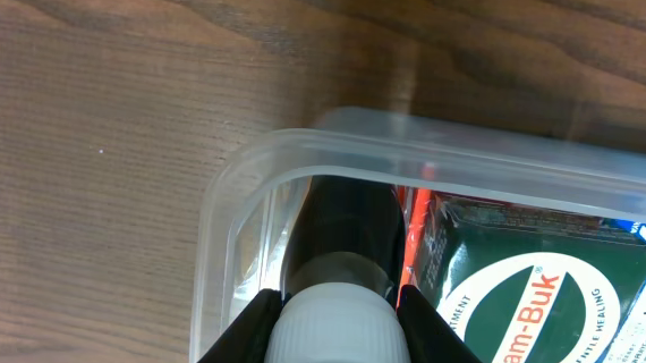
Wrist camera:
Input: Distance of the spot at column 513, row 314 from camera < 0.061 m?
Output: no
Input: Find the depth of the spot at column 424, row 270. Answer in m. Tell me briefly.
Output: About 0.122 m.
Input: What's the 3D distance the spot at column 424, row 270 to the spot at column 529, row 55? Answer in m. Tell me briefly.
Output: Approximately 0.098 m.
